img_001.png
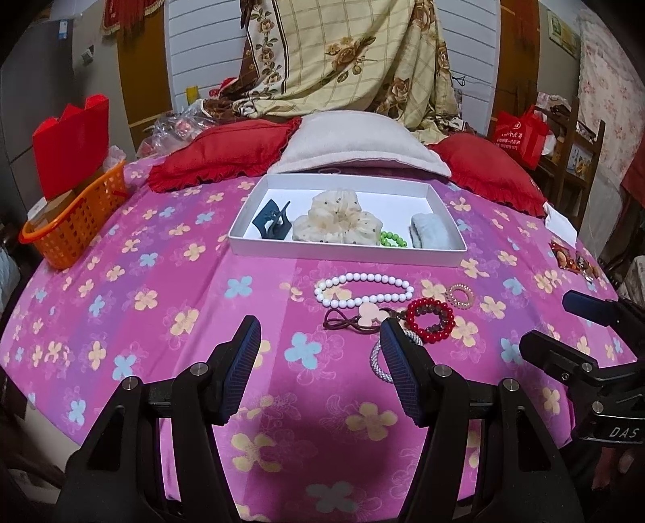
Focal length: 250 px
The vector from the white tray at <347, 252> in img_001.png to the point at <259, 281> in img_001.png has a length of 119 mm.
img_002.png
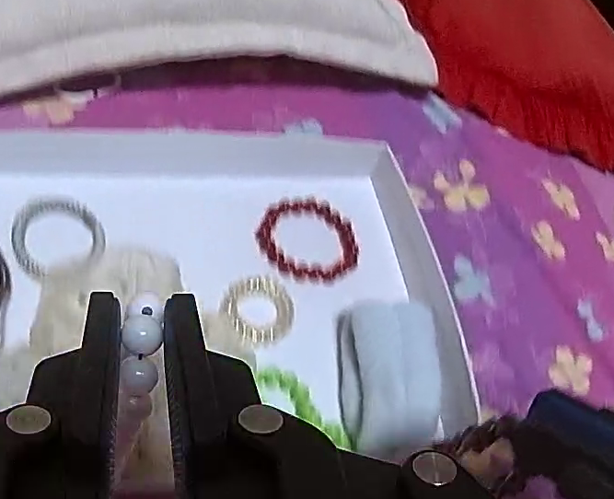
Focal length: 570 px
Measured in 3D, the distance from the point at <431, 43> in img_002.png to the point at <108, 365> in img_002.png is 502 mm.
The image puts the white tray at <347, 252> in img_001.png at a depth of 323 mm.
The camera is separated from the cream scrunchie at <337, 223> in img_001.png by 351 mm.
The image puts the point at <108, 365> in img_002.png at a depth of 93 mm.
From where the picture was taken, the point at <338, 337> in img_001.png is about 254 mm away.
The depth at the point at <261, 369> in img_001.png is 227 mm.
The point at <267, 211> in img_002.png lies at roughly 376 mm from the camera.
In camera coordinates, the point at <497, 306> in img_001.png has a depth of 273 mm.
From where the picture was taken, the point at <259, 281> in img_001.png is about 313 mm away.
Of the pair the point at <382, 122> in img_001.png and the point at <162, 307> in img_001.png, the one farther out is the point at <382, 122> in img_001.png.
